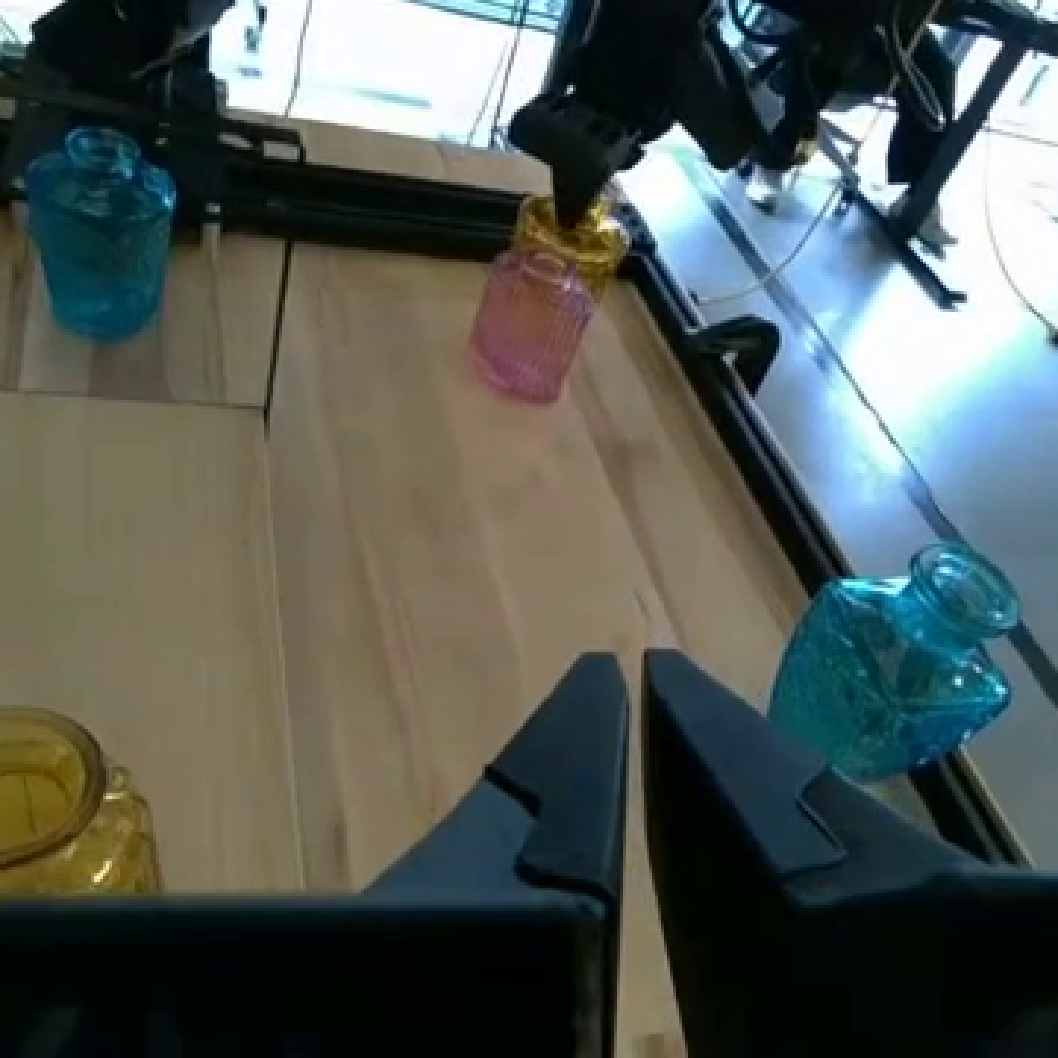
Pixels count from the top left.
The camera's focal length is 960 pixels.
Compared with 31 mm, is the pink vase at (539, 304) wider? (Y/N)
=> Y
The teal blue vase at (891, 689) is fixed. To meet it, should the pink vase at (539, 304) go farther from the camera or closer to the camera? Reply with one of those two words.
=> closer
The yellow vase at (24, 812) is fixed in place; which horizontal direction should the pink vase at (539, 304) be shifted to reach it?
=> left
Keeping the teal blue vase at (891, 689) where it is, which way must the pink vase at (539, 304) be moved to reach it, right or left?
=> right
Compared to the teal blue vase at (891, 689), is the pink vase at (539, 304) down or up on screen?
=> up
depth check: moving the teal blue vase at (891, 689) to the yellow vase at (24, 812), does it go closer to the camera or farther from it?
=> closer
